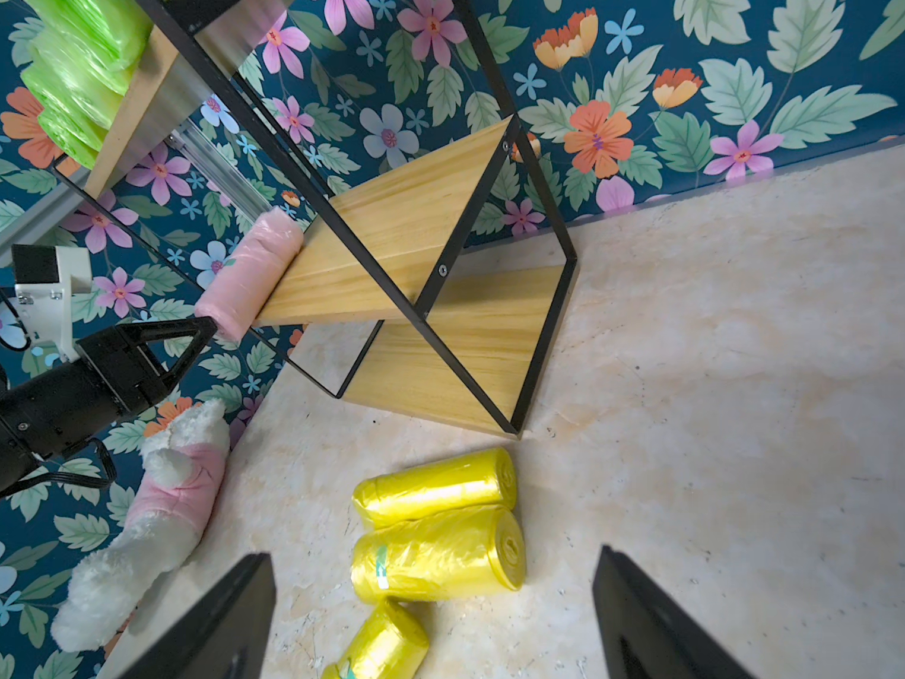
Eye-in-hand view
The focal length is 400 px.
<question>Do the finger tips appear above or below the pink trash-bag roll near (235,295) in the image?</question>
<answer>Below</answer>
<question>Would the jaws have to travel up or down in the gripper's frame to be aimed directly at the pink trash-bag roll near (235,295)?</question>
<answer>Down</answer>
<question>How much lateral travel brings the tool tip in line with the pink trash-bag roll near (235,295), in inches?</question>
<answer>Left: 7.3 inches</answer>
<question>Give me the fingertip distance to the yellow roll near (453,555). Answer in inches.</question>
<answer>8.0 inches</answer>
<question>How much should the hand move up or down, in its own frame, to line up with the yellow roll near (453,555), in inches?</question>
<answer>Down: 6.2 inches</answer>
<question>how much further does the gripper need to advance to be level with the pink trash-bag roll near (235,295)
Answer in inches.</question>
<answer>11.9 inches</answer>
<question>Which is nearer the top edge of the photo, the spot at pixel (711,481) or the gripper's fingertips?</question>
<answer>The spot at pixel (711,481)</answer>
